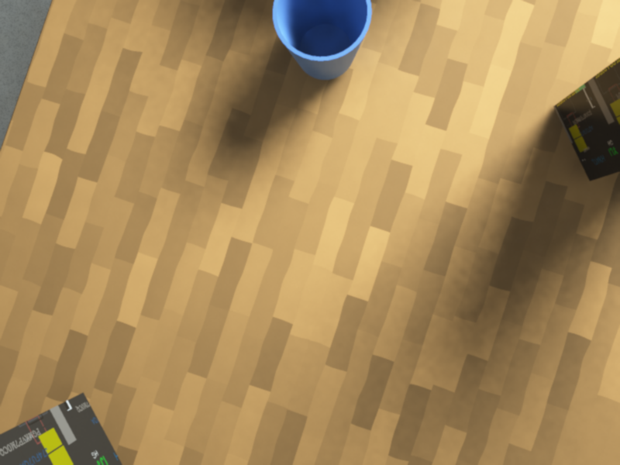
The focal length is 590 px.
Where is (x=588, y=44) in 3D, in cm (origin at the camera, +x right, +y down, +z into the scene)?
(23.7, -16.0, 50.6)

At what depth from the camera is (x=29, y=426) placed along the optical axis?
42.4cm

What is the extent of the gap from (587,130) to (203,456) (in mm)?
413

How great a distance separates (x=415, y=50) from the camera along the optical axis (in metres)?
0.515

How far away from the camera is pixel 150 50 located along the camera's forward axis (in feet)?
1.734

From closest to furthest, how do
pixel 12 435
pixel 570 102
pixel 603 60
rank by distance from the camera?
pixel 12 435 < pixel 570 102 < pixel 603 60

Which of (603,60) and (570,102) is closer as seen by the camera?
(570,102)

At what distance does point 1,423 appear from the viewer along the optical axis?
521 mm

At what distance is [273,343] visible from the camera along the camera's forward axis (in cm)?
51.0

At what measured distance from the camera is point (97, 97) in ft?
1.737

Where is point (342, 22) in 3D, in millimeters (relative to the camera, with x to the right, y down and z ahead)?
(27, -178, 504)

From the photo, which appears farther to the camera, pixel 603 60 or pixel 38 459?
pixel 603 60

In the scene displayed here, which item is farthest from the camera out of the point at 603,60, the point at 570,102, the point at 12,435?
the point at 603,60

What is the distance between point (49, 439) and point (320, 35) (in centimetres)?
38.9

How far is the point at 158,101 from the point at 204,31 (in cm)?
7.4

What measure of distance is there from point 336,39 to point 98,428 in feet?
1.284

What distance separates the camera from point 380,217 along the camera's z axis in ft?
1.672

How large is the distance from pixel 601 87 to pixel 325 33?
227 millimetres

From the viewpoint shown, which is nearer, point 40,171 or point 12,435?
point 12,435

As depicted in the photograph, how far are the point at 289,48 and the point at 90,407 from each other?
0.344m

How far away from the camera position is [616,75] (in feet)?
1.296

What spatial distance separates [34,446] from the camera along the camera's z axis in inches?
16.45

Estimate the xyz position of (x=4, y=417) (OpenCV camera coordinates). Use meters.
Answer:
(-0.268, 0.162, 0.521)
